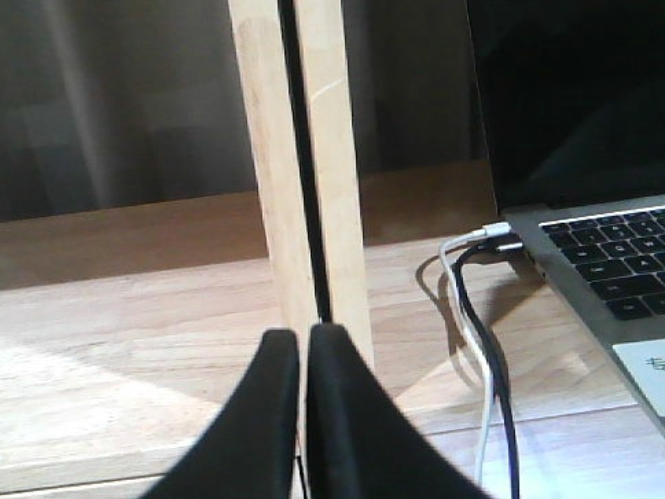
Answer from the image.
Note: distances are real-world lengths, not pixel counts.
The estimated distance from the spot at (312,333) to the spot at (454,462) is 274 millimetres.
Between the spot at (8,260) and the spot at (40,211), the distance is 154 millimetres.
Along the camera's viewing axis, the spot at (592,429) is 367 millimetres out.
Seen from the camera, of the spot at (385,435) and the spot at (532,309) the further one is the spot at (532,309).
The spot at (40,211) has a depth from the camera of 678 millimetres.
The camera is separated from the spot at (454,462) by 364 millimetres.
